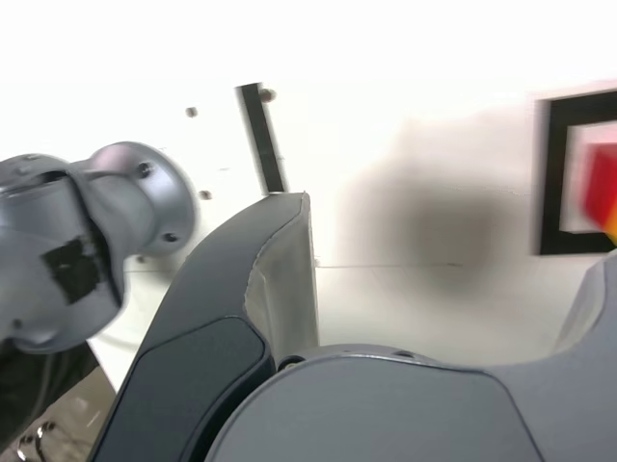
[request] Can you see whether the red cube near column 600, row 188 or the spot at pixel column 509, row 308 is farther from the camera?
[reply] the spot at pixel column 509, row 308
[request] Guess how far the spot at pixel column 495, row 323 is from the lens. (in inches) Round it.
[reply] 12 inches
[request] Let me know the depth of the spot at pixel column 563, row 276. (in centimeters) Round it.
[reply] 26 centimeters
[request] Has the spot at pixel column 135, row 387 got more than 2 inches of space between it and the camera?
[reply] yes
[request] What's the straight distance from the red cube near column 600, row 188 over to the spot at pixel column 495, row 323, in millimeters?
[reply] 132 millimeters
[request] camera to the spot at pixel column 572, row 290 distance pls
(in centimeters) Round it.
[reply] 27 centimeters
